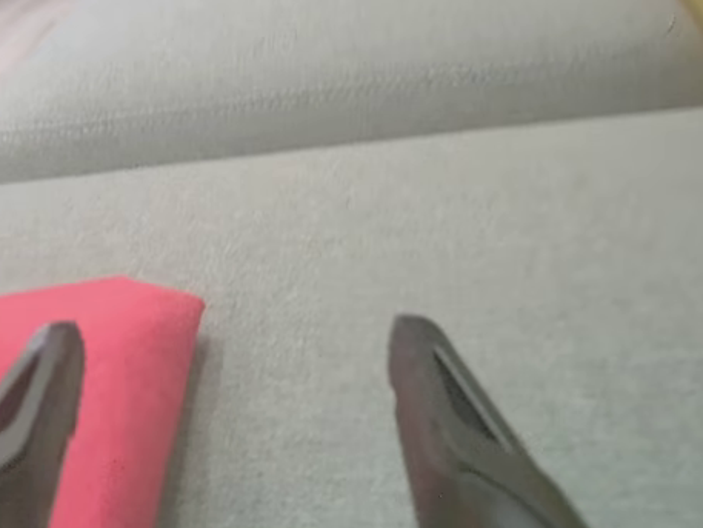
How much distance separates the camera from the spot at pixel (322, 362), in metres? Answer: 0.23
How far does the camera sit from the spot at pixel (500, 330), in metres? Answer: 0.23
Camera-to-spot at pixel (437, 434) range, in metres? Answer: 0.09
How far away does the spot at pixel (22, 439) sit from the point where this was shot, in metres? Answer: 0.08
